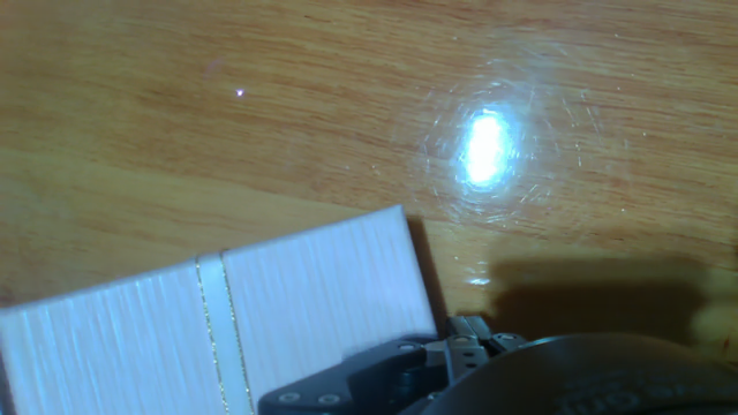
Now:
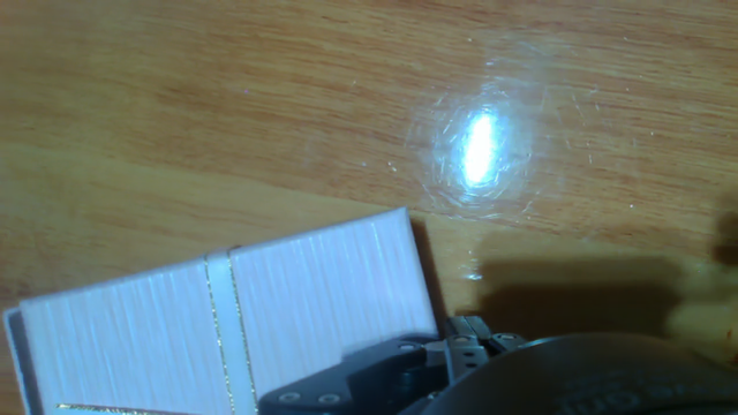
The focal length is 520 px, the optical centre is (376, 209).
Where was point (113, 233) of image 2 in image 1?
[95, 238]
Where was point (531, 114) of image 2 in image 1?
[518, 115]
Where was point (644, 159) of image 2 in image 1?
[635, 161]
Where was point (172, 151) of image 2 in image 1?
[154, 154]
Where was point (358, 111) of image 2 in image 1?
[341, 112]
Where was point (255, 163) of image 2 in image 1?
[237, 166]
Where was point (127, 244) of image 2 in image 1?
[109, 250]
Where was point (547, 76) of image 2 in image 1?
[534, 75]
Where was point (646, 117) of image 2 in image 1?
[638, 117]
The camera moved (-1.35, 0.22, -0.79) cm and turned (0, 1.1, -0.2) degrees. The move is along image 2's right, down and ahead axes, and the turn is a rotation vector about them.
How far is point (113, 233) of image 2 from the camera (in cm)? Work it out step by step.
Match in image 1: (95, 238)
Lens distortion: small
Corrected for the turn = (95, 238) rotated by (0, -1.1, 0.2) degrees = (82, 237)
Disparity in x = 82 − 113 = -31 px
Pixels from centre = 82 − 376 = -294 px
Depth = (focal length × move right − pixels from centre × move ahead) ÷ disparity = (520 × (-1.35) − (-294) × (-0.79)) ÷ (-31) = (-702 − 232.26) ÷ (-31) = -934.26 ÷ (-31) = 30.1 cm
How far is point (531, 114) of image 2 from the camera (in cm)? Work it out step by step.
Match in image 1: (518, 115)
Lens distortion: small
Corrected for the turn = (518, 115) rotated by (0, -1.1, 0.2) degrees = (508, 116)
Disparity in x = 508 − 531 = -23 px
Pixels from centre = 508 − 376 = 132 px
Depth = (focal length × move right − pixels from centre × move ahead) ÷ disparity = (520 × (-1.35) − 132 × (-0.79)) ÷ (-23) = (-702 − (-104.28)) ÷ (-23) = -597.72 ÷ (-23) = 26.0 cm
